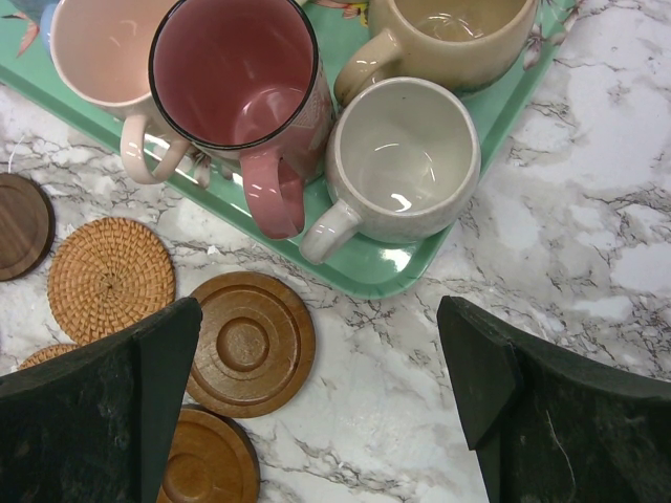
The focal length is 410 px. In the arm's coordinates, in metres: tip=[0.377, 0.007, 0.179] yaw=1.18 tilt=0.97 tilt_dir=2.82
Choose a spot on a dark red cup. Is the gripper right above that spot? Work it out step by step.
Dark red cup: at (236, 73)
Going straight down, the gripper lands at: (347, 297)
Gap right in the picture ≈ -0.066 m
Gap up in the picture ≈ 0.146 m
Picture right, in the arm's axes = (cos(yaw), sin(yaw)) = (cos(1.18), sin(1.18)) = (0.381, 0.925)
Picture up, in the arm's axes = (-sin(yaw), cos(yaw)) = (-0.925, 0.381)
Move = gap right * picture right + gap up * picture up = -0.066 * (0.381, 0.925) + 0.146 * (-0.925, 0.381) = (-0.160, -0.005) m
Target = tip + move = (0.377, 0.007) + (-0.160, -0.005) = (0.217, 0.002) m
Distance to move = sqrt((-0.160)^2 + (-0.005)^2) = 0.160 m
Lined up (within 0.02 m)? 0.160 >= 0.02, so no
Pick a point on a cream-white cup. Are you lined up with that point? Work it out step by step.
Cream-white cup: at (404, 157)
Going straight down, the gripper lands at: (347, 297)
Gap right in the picture ≈ 0.043 m
Gap up in the picture ≈ 0.102 m
Picture right, in the arm's axes = (cos(yaw), sin(yaw)) = (cos(1.18), sin(1.18)) = (0.381, 0.925)
Picture up, in the arm's axes = (-sin(yaw), cos(yaw)) = (-0.925, 0.381)
Move = gap right * picture right + gap up * picture up = 0.043 * (0.381, 0.925) + 0.102 * (-0.925, 0.381) = (-0.078, 0.079) m
Target = tip + move = (0.377, 0.007) + (-0.078, 0.079) = (0.299, 0.086) m
Distance to move = sqrt((-0.078)^2 + 0.079^2) = 0.111 m
Lined up (within 0.02 m)? 0.111 >= 0.02, so no
